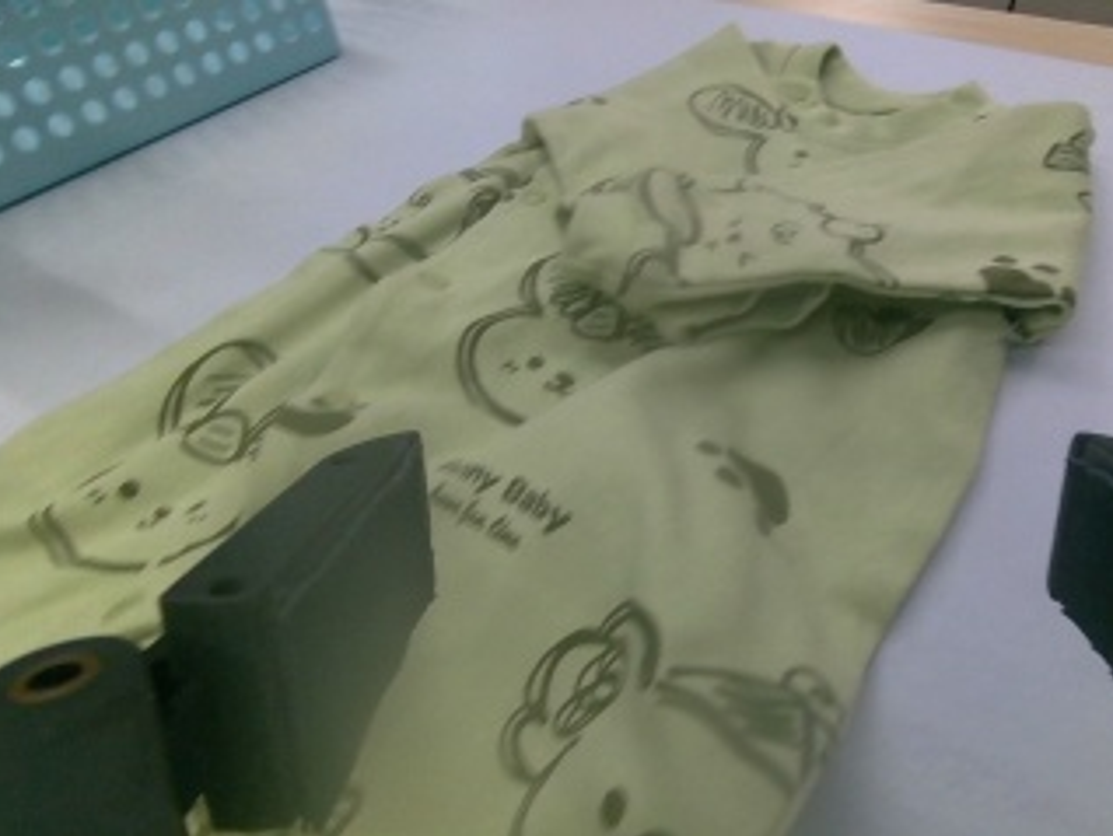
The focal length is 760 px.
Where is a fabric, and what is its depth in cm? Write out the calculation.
Location: (680, 316)
Opposite edges: (22, 433), (985, 433)
Size in pixels = 985 - 22 = 963 px
Real size: about 28.1 cm
Distance from the camera = focal length * real size / size in pixels = 760 * 28.1 / 963 = 22.2 cm
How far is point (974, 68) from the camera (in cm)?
35.1
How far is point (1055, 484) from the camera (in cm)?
19.1
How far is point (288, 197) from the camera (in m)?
0.326
